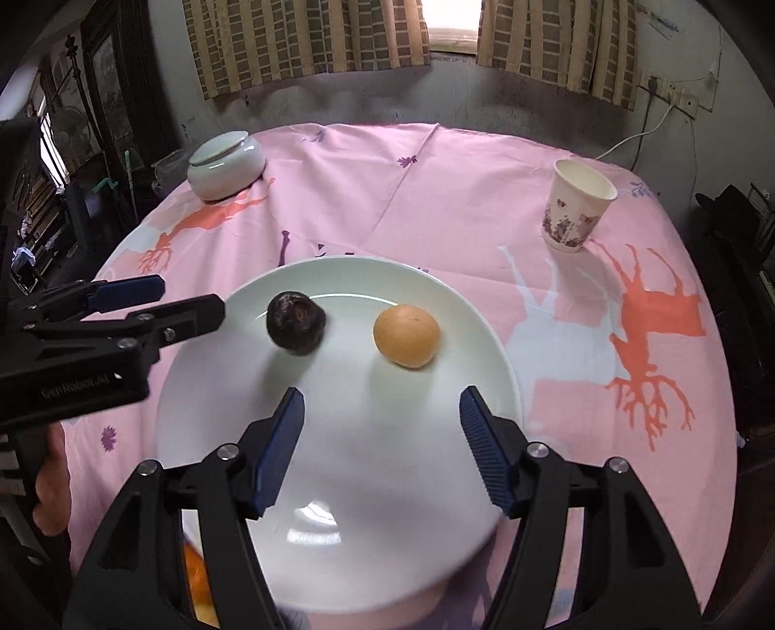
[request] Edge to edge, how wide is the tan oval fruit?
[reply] 4.7 cm
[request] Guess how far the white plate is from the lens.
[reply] 15.9 cm
